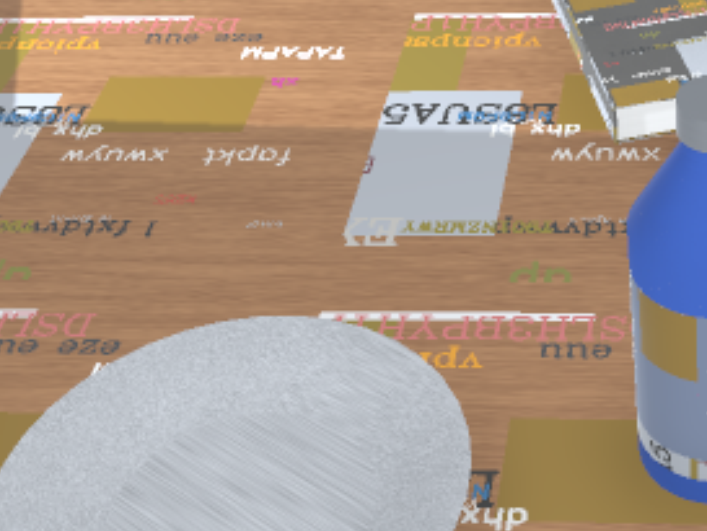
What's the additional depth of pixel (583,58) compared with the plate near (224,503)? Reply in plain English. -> Compared with the plate near (224,503), pixel (583,58) is farther from the lens by 20.5 centimetres.
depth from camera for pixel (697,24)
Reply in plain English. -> The depth at pixel (697,24) is 78.4 centimetres.
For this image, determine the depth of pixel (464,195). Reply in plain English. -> Seen from the camera, pixel (464,195) lies at a depth of 73.4 centimetres.
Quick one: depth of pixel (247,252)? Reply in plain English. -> The depth of pixel (247,252) is 72.8 centimetres.
